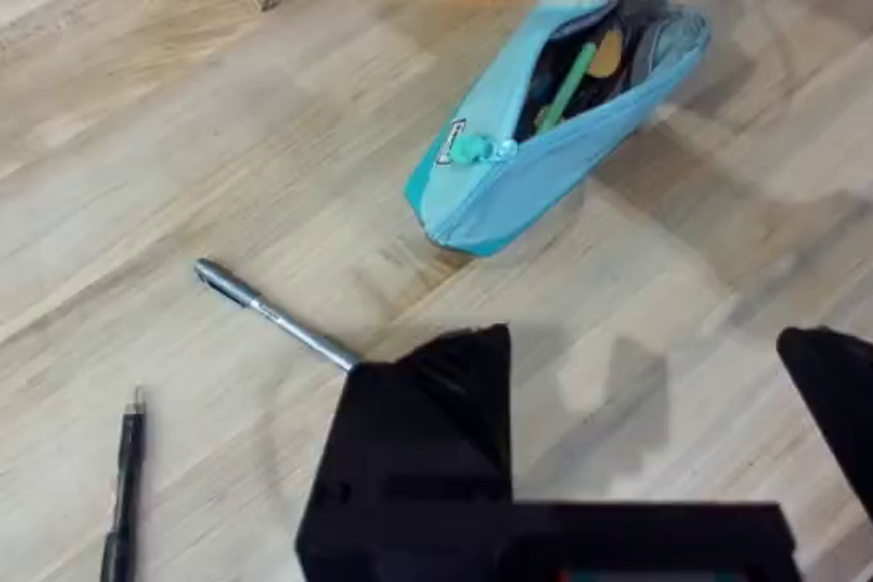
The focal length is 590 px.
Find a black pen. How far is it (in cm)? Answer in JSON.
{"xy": [120, 542], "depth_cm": 35.9}
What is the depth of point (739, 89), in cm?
46.6
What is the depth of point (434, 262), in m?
0.416
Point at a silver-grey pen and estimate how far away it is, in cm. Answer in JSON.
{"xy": [217, 277], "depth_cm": 38.6}
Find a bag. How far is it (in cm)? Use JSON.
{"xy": [501, 167], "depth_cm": 33.4}
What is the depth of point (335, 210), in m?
0.412
